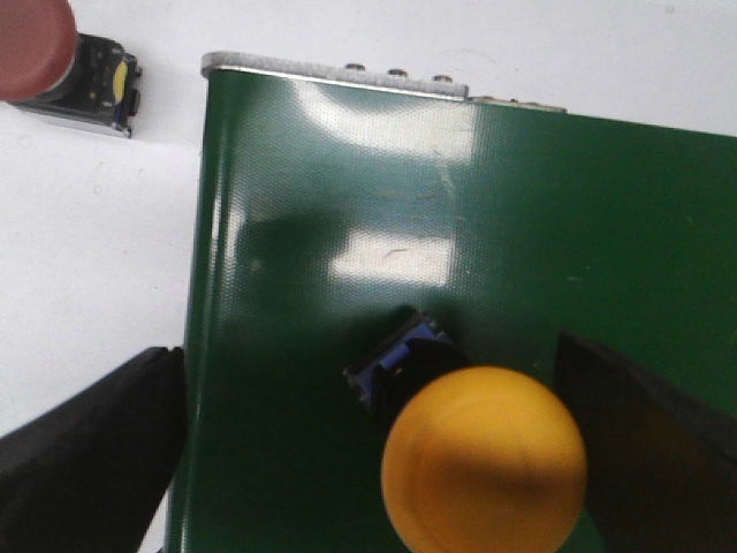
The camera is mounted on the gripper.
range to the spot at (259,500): 17.2cm
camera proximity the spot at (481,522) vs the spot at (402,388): The spot at (481,522)
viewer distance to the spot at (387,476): 10.1cm
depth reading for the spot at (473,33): 24.7cm
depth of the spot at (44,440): 7.3cm
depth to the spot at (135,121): 23.1cm
